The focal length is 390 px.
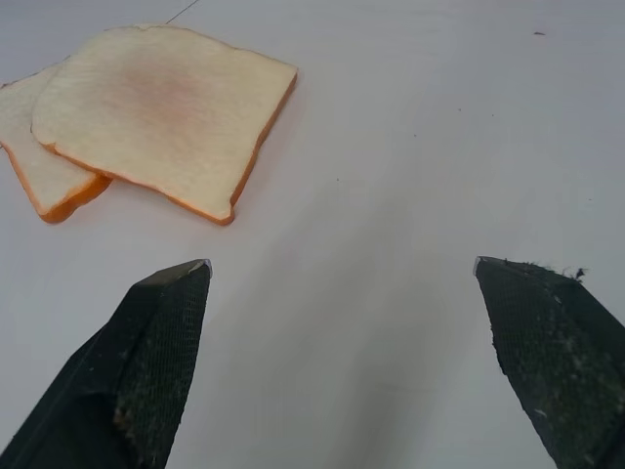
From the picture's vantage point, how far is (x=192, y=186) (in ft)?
0.703

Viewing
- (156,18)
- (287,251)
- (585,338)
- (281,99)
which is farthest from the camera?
(156,18)

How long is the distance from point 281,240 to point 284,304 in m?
0.037

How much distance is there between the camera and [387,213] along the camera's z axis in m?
0.207

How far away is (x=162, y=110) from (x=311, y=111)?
92 millimetres

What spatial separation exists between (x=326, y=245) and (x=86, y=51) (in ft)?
0.719

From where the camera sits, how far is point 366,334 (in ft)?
0.561

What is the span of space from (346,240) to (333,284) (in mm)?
26

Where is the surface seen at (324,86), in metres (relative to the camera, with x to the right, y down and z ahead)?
(0.009, -0.100, 0.255)

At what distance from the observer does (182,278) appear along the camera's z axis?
8.3cm

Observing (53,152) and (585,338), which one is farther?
(53,152)

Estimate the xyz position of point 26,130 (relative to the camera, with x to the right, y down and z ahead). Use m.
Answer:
(-0.175, -0.066, 0.235)

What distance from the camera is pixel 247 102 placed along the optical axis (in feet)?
0.789

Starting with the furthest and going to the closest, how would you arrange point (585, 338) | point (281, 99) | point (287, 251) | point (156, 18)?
point (156, 18)
point (281, 99)
point (287, 251)
point (585, 338)

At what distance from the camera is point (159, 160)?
0.221 metres

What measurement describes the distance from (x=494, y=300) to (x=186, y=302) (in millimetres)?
72

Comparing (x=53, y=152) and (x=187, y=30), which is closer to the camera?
(x=53, y=152)

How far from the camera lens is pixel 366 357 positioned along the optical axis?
166 mm

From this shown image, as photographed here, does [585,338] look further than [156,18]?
No

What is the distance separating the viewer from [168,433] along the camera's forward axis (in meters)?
0.071

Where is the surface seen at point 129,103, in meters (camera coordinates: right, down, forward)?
(-0.114, -0.084, 0.240)

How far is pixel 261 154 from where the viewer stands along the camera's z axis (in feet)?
0.769

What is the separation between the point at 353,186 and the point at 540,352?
15.4 cm
